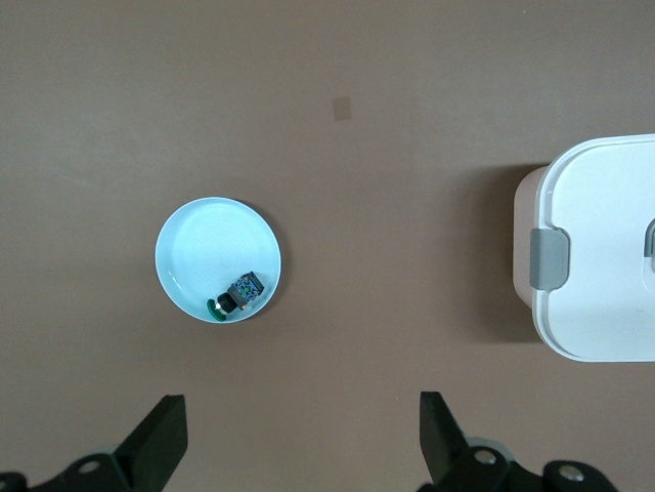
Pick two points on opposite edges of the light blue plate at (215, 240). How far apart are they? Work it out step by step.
True span ≈ 18.4 cm
Opposite edges: (156, 260), (280, 260)
Span in pixels = 280 − 156 = 124 px
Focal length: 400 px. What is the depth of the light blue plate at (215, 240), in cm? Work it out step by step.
Depth = focal length × true span ÷ span in pixels = 400 × 18.4 ÷ 124 = 59.4 cm
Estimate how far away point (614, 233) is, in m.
0.40
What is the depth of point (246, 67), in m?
0.54
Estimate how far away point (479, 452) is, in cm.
10.4
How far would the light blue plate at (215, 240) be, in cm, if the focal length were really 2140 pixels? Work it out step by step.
Depth = focal length × true span ÷ span in pixels = 2140 × 18.4 ÷ 124 = 317.5 cm
